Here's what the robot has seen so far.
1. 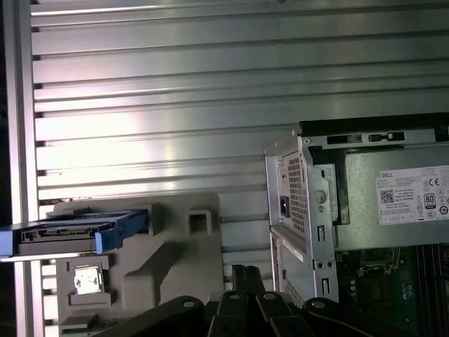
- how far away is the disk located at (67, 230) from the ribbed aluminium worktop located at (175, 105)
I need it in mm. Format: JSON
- {"result_mm": 218}
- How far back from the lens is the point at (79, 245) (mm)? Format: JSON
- {"result_mm": 217}
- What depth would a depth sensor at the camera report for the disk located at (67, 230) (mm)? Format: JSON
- {"result_mm": 220}
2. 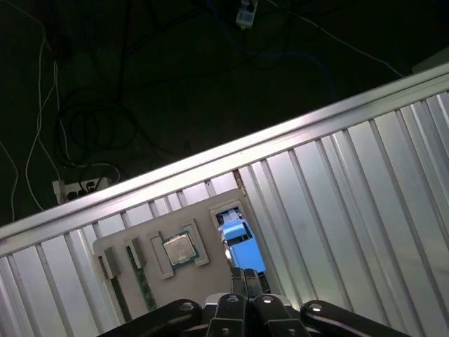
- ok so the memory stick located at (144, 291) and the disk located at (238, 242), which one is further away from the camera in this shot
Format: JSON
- {"result": "memory stick"}
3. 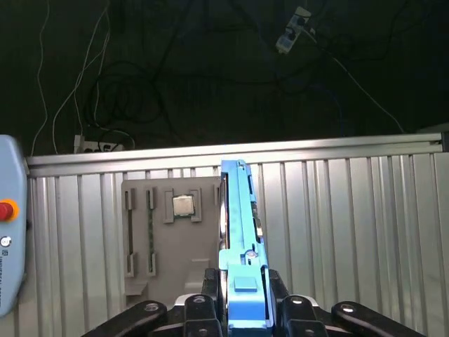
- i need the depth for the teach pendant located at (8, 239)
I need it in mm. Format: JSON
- {"result_mm": 446}
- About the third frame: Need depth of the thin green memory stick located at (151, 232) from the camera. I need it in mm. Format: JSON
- {"result_mm": 473}
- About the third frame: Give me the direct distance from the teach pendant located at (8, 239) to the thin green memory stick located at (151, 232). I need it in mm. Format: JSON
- {"result_mm": 227}
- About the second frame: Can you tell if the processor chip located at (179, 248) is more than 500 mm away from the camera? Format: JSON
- {"result": false}
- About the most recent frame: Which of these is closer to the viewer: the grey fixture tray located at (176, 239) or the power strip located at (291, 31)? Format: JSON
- {"result": "grey fixture tray"}
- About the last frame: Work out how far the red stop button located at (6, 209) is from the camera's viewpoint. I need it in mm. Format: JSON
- {"result_mm": 431}
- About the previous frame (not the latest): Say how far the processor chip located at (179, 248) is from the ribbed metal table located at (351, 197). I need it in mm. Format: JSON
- {"result_mm": 239}
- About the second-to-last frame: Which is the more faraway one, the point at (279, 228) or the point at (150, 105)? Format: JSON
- {"result": "point at (150, 105)"}
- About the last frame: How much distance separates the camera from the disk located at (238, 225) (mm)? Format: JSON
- {"result_mm": 173}
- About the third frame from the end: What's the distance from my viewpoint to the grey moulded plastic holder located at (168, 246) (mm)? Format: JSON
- {"result_mm": 356}
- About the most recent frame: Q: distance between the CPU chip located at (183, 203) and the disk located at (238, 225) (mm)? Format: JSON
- {"result_mm": 309}
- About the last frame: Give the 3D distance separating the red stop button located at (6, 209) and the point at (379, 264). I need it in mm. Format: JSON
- {"result_mm": 638}
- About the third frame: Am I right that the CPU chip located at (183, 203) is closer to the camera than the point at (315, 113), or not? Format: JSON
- {"result": true}
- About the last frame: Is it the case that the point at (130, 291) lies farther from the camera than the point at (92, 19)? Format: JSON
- {"result": false}
